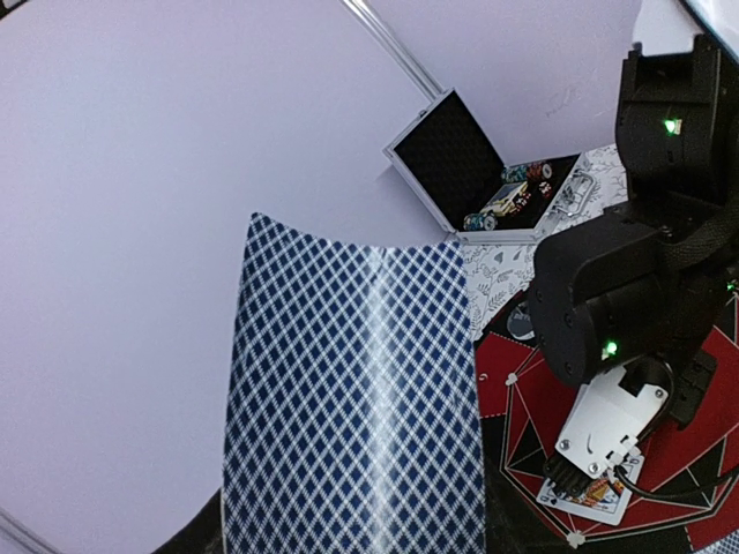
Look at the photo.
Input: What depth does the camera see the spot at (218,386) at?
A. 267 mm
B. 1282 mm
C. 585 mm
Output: C
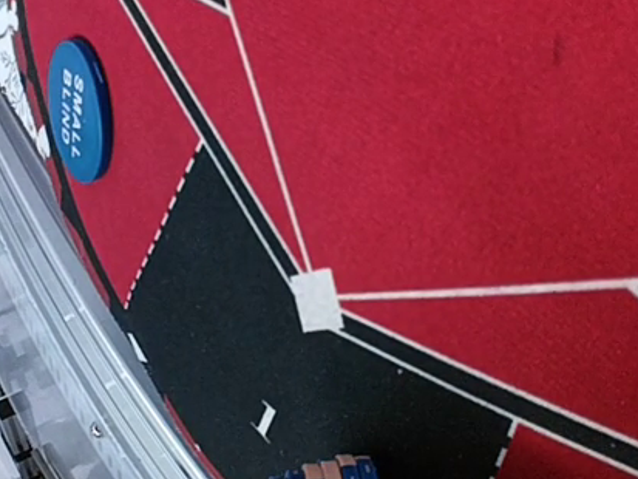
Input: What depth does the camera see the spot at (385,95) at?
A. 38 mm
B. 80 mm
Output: B
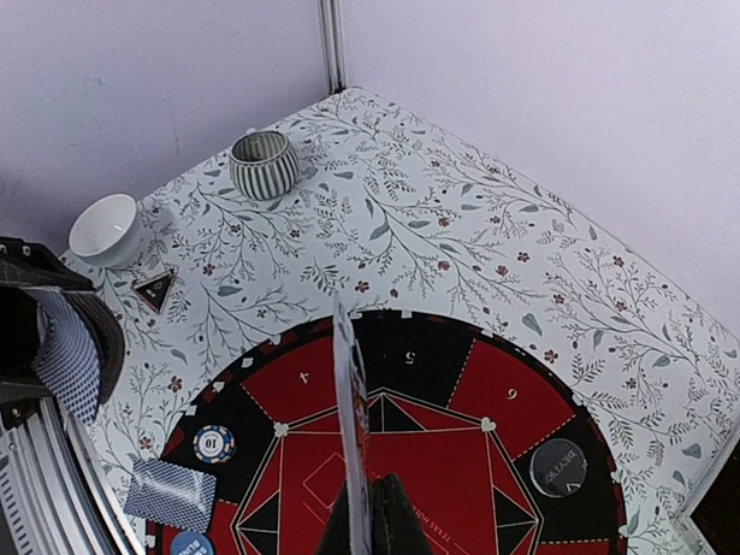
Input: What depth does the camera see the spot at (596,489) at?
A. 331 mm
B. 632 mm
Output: A
